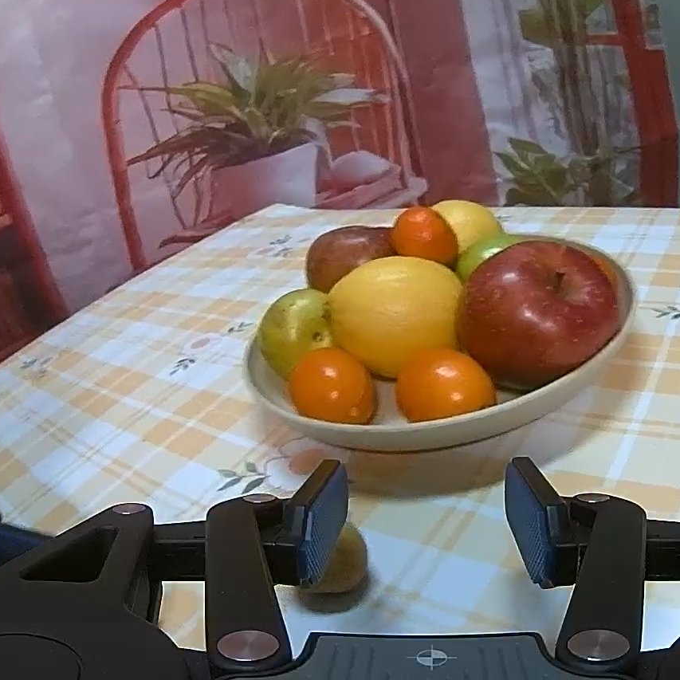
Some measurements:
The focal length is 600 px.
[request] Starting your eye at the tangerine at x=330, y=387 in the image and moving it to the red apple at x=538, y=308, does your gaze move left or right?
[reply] Right
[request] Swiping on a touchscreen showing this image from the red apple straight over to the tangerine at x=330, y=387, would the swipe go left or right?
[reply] Left
